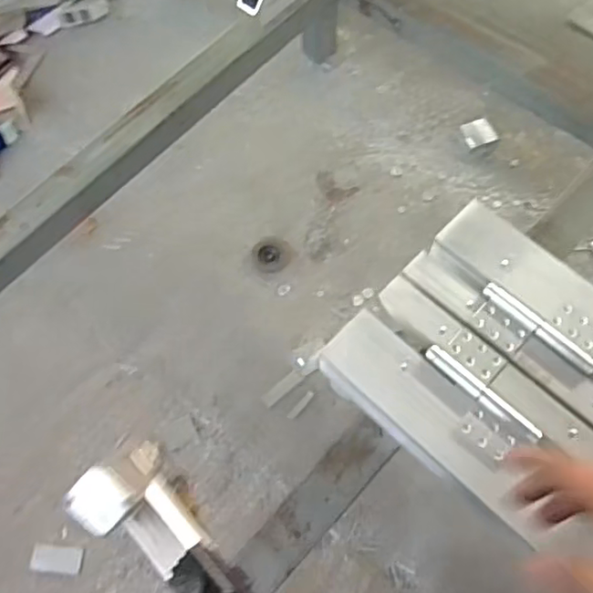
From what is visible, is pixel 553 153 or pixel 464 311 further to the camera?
pixel 553 153

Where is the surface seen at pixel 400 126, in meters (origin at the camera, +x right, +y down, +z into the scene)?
(0.309, -0.503, 1.791)

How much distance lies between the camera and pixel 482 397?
0.882 m

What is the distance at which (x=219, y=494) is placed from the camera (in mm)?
1343

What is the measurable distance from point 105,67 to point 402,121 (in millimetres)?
979

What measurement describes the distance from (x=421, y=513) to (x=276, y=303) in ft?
1.935

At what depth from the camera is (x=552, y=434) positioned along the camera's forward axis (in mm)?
863

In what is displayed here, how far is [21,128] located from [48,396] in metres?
0.858

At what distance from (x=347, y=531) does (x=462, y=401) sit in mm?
568

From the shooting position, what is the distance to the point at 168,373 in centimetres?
146.7

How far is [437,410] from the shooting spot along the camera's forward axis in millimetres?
888

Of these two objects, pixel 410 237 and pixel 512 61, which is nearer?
pixel 512 61

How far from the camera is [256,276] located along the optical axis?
1.562 metres

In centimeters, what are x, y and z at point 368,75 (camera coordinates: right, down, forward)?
(22.4, -69.4, 189.4)

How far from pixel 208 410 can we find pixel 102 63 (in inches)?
48.77

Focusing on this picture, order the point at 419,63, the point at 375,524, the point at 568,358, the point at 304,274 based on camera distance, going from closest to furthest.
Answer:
the point at 568,358
the point at 375,524
the point at 304,274
the point at 419,63

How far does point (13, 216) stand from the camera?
118.6 centimetres

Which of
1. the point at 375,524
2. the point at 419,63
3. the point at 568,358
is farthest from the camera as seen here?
the point at 419,63

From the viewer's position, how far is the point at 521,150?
1716mm

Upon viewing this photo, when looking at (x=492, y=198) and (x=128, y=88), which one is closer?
(x=492, y=198)

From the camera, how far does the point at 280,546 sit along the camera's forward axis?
35.33 inches

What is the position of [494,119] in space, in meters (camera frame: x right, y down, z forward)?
(0.580, -0.517, 1.775)

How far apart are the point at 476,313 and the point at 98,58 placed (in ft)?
5.274
